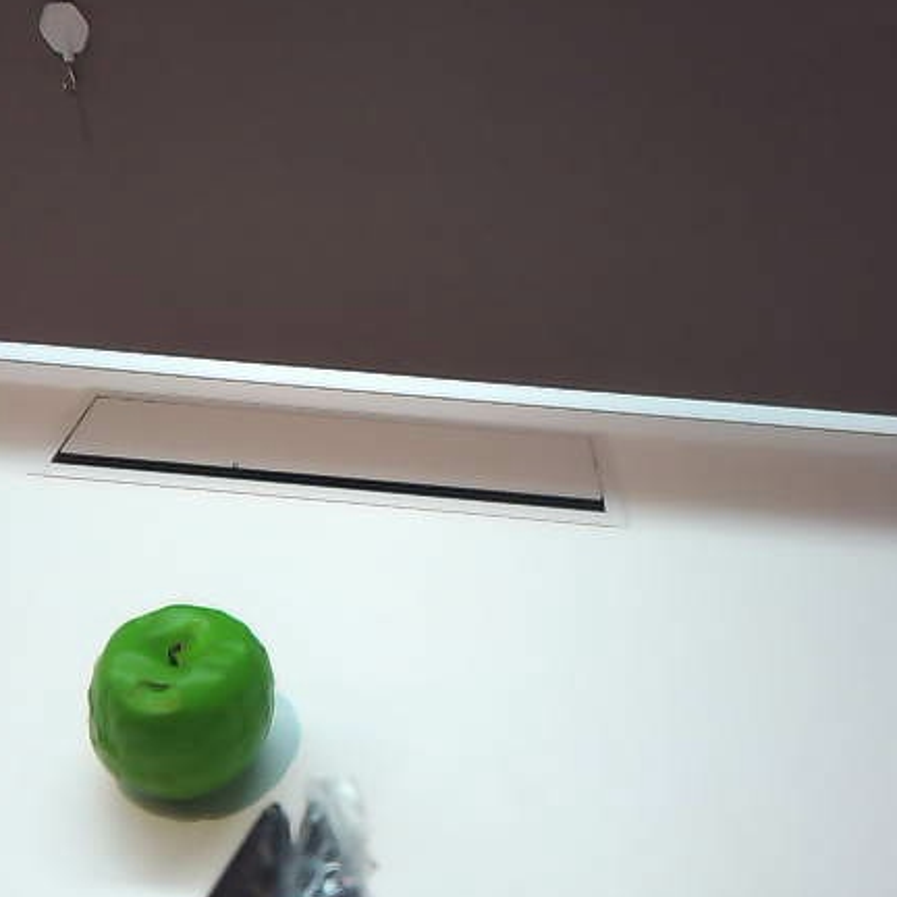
estimated depth of the green apple: 380 millimetres
the green apple breadth: 77 millimetres
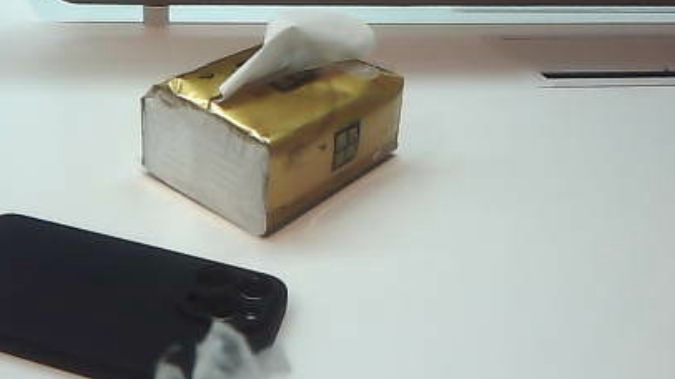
estimated depth of the phone: 342 millimetres
the tissue pack breadth: 93 millimetres
